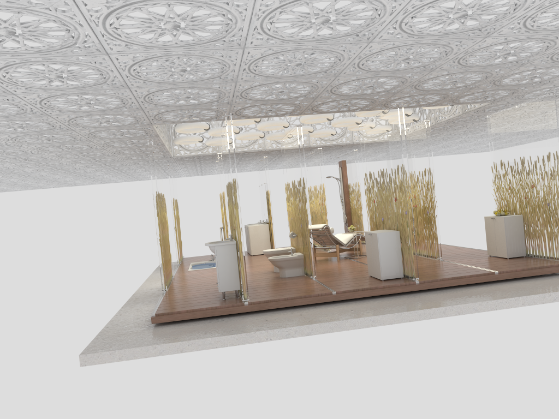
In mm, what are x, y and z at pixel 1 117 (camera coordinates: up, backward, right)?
(1217, -6406, -3681)

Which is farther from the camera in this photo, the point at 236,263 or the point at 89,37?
the point at 236,263

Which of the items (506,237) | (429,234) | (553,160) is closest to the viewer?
(553,160)

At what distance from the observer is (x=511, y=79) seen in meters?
7.06

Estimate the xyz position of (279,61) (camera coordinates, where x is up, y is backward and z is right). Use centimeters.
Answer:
(155, -508, 0)

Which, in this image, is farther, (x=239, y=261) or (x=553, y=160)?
(x=553, y=160)

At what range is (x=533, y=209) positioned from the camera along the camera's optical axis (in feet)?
26.5

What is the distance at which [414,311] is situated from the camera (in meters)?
5.99

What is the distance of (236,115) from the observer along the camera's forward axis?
782 centimetres

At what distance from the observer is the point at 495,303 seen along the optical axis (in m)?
6.15

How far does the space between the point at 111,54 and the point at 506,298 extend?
5.40 metres

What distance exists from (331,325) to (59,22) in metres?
4.23

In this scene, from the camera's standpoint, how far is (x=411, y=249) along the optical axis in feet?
23.1

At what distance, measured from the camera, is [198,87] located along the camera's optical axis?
5.82m

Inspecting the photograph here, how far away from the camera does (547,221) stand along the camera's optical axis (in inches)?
306

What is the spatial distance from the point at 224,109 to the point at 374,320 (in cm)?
372

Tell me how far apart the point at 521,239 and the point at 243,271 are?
4965 millimetres

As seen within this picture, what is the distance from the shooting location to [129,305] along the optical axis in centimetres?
818

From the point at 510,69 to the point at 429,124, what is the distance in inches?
102

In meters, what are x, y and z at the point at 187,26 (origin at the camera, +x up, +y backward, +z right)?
(1.48, -3.91, -0.74)

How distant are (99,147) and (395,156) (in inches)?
233

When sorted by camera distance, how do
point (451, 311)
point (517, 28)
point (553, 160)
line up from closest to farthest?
point (517, 28), point (451, 311), point (553, 160)

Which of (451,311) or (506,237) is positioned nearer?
(451,311)
